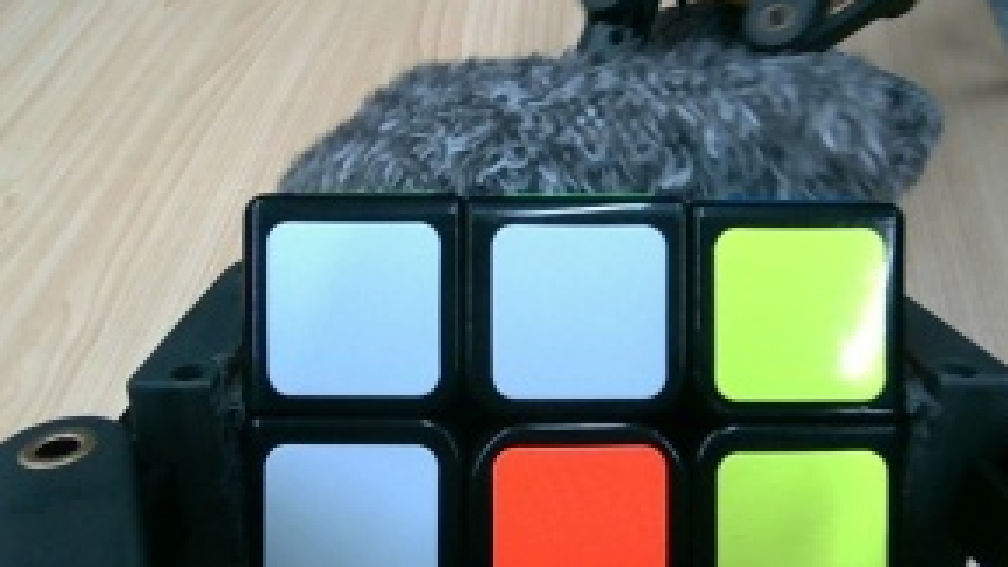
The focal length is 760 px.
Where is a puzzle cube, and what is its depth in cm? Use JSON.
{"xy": [579, 477], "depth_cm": 7.3}
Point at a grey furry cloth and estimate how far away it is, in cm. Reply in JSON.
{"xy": [656, 117], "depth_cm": 12.2}
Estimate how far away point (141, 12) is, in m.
0.44
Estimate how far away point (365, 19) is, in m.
0.39
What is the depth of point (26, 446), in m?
0.07
